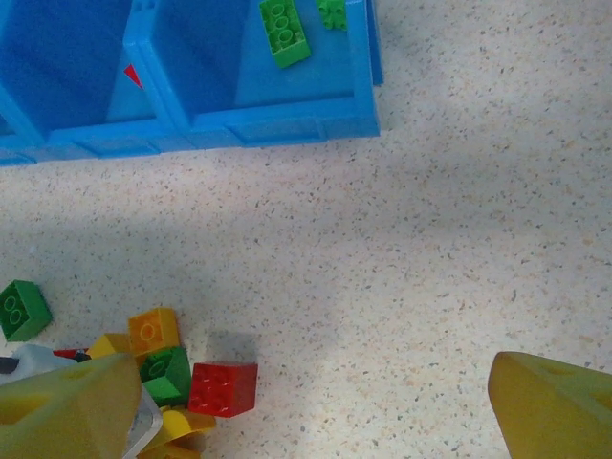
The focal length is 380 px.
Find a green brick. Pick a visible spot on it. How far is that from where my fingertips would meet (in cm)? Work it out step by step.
Where the fingertips would meet: at (312, 372), depth ≈ 9.3 cm
Green brick: at (24, 311), depth ≈ 33.7 cm
Forward = object depth - fingertip depth = 33.7 - 9.3 = 24.4 cm
Right of the fingertips ≈ -25.9 cm
Down from the fingertips ≈ 3.6 cm
Straight-line distance = sqrt(forward^2 + right^2 + down^2) = sqrt(24.4^2 + (-25.9)^2 + 3.6^2) = 35.8 cm
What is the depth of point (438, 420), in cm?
23.7
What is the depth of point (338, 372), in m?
0.263
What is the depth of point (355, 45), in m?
0.225
